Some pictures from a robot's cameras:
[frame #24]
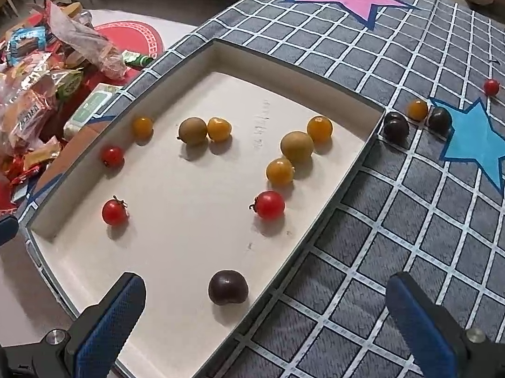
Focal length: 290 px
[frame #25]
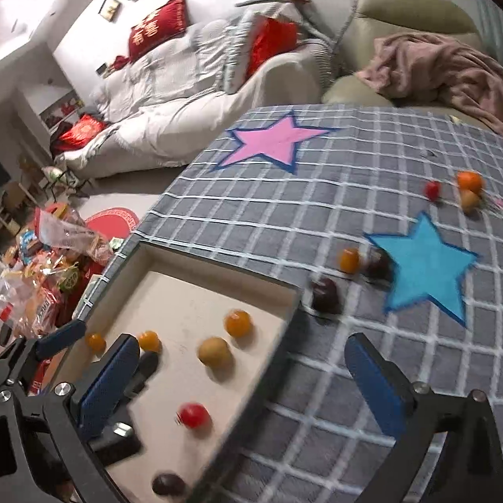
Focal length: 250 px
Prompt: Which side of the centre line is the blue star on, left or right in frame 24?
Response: right

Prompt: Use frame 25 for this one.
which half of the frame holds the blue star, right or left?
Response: right

